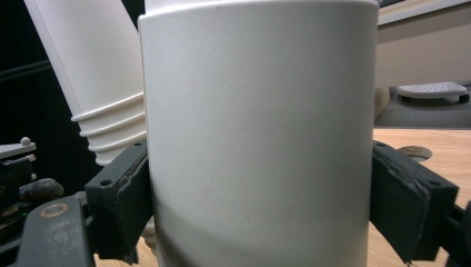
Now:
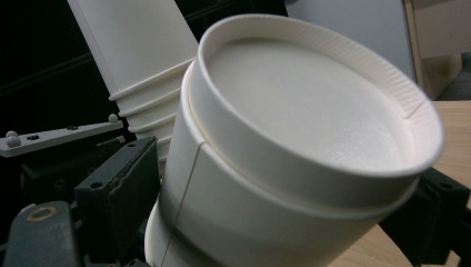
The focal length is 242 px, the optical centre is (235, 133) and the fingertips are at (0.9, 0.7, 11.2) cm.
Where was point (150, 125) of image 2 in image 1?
[114, 144]
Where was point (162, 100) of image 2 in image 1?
[126, 123]
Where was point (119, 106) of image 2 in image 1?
[81, 127]
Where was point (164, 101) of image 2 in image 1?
[128, 124]
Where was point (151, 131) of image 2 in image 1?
[113, 150]
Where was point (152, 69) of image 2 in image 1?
[115, 96]
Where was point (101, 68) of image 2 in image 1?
[66, 91]
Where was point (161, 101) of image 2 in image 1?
[125, 124]
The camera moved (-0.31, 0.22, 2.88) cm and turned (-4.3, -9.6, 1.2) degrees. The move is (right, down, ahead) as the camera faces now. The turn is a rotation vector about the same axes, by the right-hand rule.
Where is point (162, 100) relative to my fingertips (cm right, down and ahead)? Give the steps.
In image 1: (126, 123)
Lens distortion: small
With the camera's turn undone = (126, 123) rotated by (4.3, 9.6, -1.2) degrees = (171, 108)
Disparity in x = 171 - 162 = 9 px, too small to triangulate
Depth by eye ≈ 16.8 cm
Right of the camera = (x - centre x) · depth / focal length = (162 - 235) · 16.8 / 242 = -5.1 cm
Down from the camera = (y - centre y) · depth / focal length = (100 - 133) · 16.8 / 242 = -2.3 cm
From the fingertips = (right, down, depth) - fingertips = (-5.1, -2.3, 16.8) - (0.9, 0.7, 11.2) = (-6.0, -3.0, 5.6) cm
Between the fingers? no
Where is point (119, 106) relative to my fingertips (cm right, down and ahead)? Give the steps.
In image 1: (81, 127)
Lens distortion: small
With the camera's turn undone = (81, 127) rotated by (4.3, 9.6, -1.2) degrees = (132, 113)
Disparity in x = 132 - 119 = 13 px
Pixels from centre = 132 - 235 = -103 px
Depth = (focal length · move right - pixels from centre · move ahead) / disparity = (242 · (-0.31) - (-103) · 2.88) / 13 = (-75.02 - (-296.64)) / 13 = 221.62 / 13 = 17.0 cm
Right of the camera = (x - centre x) · depth / focal length = (119 - 235) · 17.0 / 242 = -8.1 cm
Down from the camera = (y - centre y) · depth / focal length = (106 - 133) · 17.0 / 242 = -1.9 cm
From the fingertips = (right, down, depth) - fingertips = (-8.1, -1.9, 17.0) - (0.9, 0.7, 11.2) = (-9.0, -2.6, 5.8) cm
Between the fingers? no
